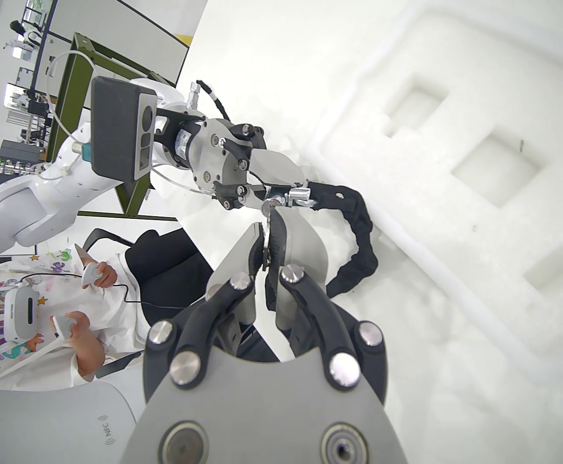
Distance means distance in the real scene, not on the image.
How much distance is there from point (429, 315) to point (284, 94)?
1.165 ft

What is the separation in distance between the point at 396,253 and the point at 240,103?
0.362 metres

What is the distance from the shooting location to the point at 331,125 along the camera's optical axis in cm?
23.9

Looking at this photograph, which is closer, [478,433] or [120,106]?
[120,106]

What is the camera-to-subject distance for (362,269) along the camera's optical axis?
236 millimetres

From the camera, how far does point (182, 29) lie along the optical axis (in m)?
1.949

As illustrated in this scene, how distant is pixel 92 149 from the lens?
5.76 inches

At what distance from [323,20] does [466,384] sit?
1.574 feet

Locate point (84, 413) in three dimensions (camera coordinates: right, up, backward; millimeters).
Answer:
(-251, -251, -258)

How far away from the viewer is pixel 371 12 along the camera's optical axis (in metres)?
0.240

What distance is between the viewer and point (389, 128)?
210mm

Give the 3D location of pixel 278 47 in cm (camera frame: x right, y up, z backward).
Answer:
(1.1, 29.4, -33.1)

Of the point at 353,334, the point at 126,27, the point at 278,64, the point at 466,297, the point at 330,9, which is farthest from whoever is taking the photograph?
the point at 126,27

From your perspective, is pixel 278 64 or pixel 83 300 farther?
pixel 83 300

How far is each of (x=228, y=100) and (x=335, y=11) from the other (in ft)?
0.747

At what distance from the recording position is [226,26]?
1.363ft

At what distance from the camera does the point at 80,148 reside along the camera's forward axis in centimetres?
15.6

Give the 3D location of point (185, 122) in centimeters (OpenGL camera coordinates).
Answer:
(-9.8, 11.8, -23.7)

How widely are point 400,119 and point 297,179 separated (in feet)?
0.434

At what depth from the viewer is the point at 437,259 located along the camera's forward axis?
181mm

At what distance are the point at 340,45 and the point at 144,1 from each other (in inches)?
152.17

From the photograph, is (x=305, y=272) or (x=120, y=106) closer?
(x=305, y=272)

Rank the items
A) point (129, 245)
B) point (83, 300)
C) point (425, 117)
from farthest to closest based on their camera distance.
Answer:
point (129, 245), point (83, 300), point (425, 117)
